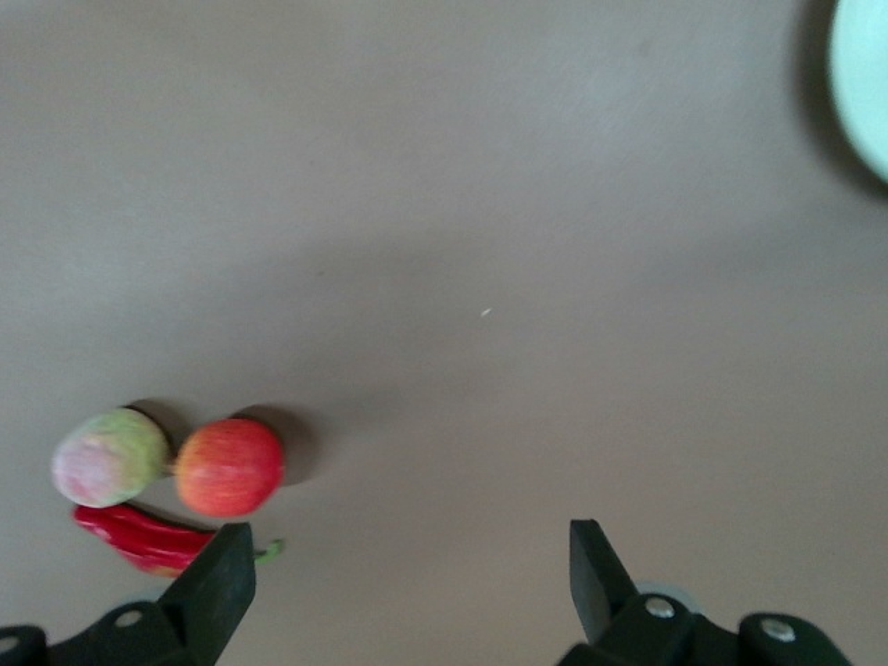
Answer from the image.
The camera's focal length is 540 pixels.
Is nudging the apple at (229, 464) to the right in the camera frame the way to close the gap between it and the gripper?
yes

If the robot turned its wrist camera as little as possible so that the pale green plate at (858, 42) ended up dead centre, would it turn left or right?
right

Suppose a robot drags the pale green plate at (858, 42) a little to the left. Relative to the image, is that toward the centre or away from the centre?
toward the centre

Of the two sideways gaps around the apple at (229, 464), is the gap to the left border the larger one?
no

